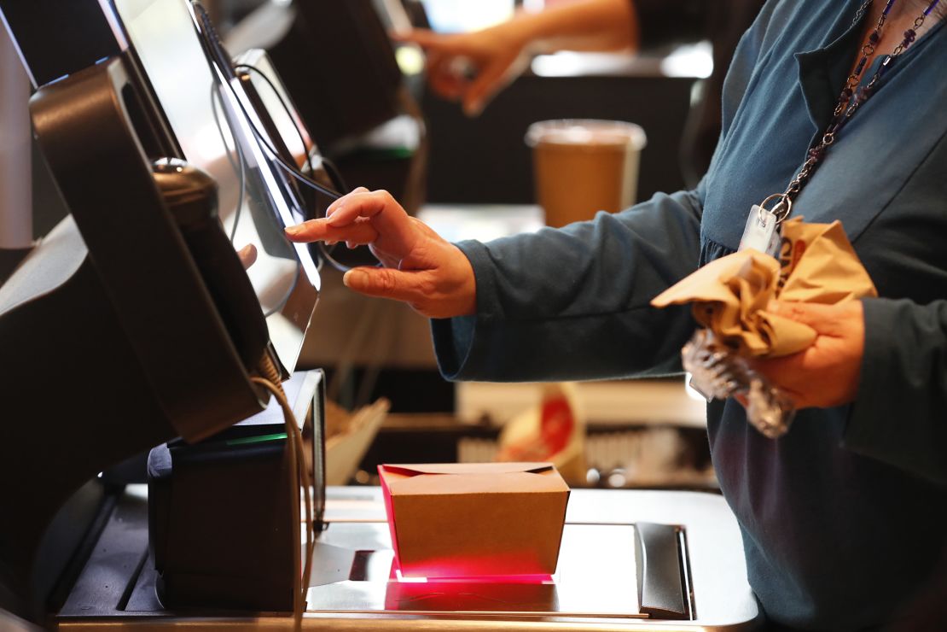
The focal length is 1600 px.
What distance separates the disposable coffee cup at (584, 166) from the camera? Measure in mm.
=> Approx. 1166 mm.
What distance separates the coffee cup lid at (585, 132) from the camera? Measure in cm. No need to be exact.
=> Approx. 124 cm.
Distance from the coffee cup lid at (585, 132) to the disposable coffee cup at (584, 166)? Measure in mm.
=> Approx. 84 mm.
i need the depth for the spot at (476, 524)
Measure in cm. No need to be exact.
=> Approx. 62 cm.
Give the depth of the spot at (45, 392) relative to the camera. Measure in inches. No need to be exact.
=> Approx. 22 in.
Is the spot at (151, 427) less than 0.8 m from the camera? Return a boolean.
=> True
